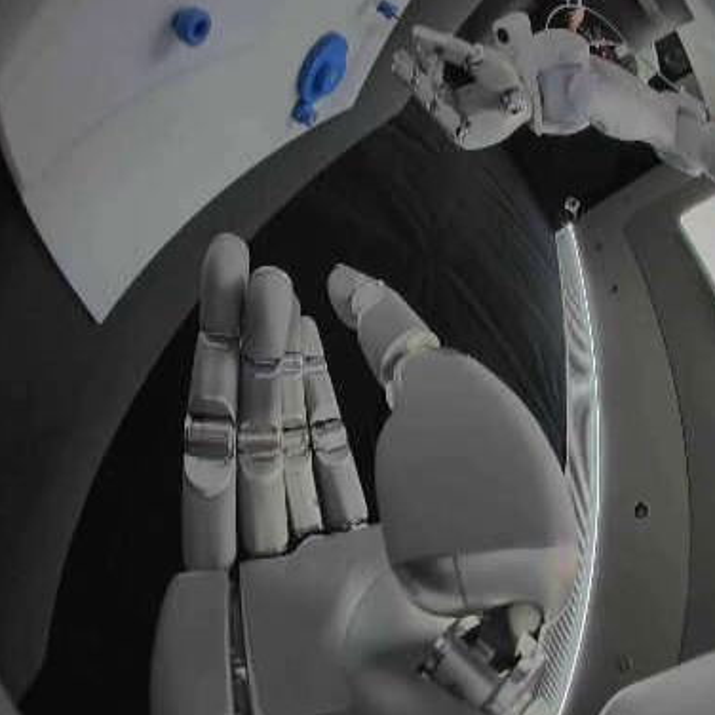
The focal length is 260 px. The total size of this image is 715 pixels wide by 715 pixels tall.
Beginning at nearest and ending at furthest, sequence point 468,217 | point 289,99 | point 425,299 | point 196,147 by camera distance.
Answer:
point 196,147, point 289,99, point 425,299, point 468,217

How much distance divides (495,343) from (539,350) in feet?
1.645

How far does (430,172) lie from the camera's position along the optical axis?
4.008 ft

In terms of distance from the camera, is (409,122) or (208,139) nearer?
(208,139)

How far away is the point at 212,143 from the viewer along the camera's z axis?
147 mm

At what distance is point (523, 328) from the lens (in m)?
1.281

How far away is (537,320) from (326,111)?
1.651 metres

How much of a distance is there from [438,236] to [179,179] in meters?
1.129

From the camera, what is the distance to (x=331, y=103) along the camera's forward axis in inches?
10.12

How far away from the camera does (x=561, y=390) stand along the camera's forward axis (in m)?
1.383

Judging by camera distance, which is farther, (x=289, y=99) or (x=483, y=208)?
(x=483, y=208)

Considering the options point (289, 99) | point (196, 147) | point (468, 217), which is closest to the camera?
point (196, 147)

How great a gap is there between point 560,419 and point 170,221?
6.093ft

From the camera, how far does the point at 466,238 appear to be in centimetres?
120.8

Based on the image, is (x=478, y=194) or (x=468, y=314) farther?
(x=478, y=194)

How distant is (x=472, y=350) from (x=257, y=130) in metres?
1.012

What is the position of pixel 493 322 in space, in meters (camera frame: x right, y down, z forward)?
(0.660, -0.145, 1.135)

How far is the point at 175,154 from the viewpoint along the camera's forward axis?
0.122 meters

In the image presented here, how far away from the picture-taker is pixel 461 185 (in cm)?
133.7

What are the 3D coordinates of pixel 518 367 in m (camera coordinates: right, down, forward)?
(0.824, 0.033, 1.155)

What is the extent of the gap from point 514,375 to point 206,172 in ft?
4.362

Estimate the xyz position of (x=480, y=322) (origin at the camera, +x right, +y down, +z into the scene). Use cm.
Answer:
(55.8, -13.5, 108.1)

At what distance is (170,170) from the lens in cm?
12.6
